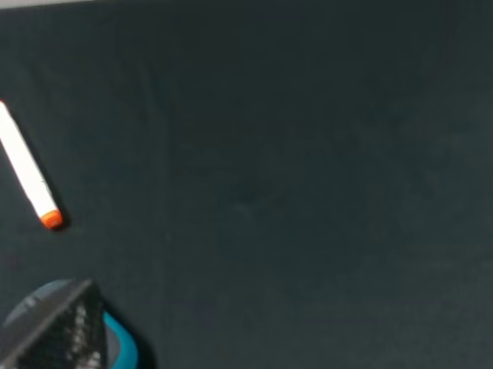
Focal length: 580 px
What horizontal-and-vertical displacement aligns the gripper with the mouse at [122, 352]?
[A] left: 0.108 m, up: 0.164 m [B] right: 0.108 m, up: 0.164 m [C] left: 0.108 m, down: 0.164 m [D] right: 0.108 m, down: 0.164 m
[C]
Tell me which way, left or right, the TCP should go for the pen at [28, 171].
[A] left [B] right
[A]
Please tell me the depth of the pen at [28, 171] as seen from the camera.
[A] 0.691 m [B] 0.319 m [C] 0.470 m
[C]
